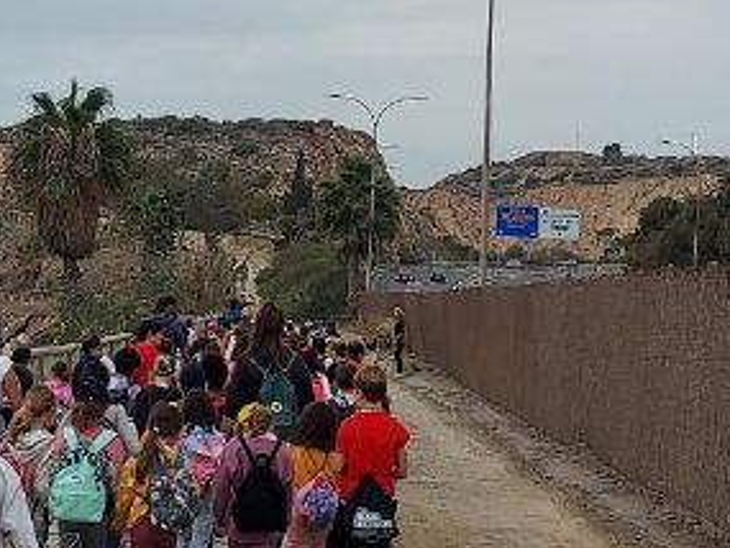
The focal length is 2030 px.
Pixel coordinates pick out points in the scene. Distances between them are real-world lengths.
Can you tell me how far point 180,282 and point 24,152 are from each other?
7.09 metres

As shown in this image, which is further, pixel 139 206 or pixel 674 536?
pixel 139 206

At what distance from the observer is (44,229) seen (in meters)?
62.9

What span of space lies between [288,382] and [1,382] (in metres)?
3.02

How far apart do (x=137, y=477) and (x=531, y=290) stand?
22.3 metres

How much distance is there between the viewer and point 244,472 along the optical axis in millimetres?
10967

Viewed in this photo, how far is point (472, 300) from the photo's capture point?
44843 mm

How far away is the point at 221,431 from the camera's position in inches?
462

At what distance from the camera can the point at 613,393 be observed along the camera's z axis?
77.4 ft

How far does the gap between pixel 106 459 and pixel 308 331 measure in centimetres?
1886

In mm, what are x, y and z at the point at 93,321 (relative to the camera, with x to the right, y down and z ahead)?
(-4885, 853, 36453)

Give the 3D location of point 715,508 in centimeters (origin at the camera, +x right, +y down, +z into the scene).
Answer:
(299, 199, 1731)

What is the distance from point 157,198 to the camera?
79.1 metres

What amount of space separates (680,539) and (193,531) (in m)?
6.39

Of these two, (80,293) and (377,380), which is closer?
(377,380)

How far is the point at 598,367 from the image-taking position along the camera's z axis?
81.7 feet

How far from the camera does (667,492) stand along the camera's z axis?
19744 mm

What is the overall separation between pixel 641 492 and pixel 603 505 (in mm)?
1026

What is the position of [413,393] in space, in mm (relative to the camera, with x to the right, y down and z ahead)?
(1025, 2512, 42805)

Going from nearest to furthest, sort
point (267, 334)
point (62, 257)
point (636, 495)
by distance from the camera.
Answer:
point (267, 334) < point (636, 495) < point (62, 257)

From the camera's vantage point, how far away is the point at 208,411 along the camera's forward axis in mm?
11408

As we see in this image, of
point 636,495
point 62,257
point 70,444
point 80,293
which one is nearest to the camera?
point 70,444

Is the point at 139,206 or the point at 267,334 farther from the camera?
the point at 139,206
